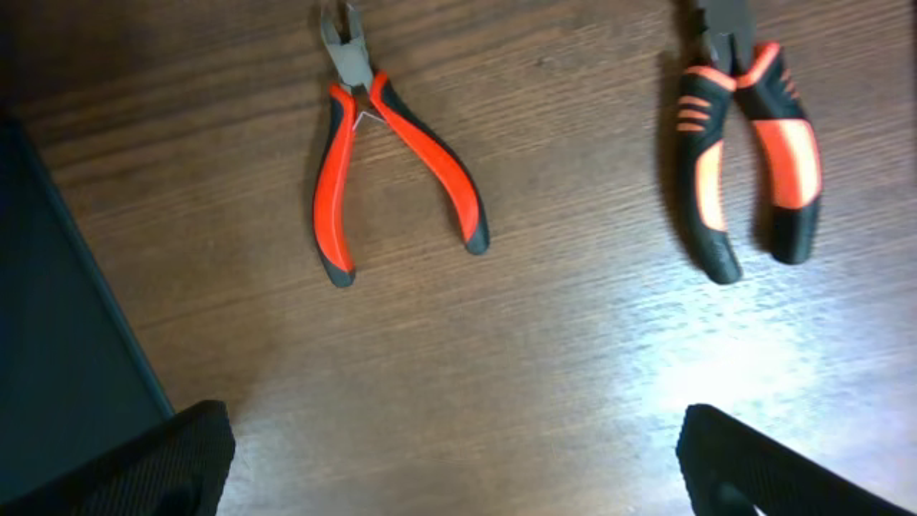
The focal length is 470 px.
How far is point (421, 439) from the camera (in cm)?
23.7
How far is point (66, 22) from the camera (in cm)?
18.2
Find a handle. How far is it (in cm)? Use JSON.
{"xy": [434, 152], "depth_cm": 18.5}
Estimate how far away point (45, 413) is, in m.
0.17
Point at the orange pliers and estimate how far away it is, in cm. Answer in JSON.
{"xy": [361, 79], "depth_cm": 17.9}
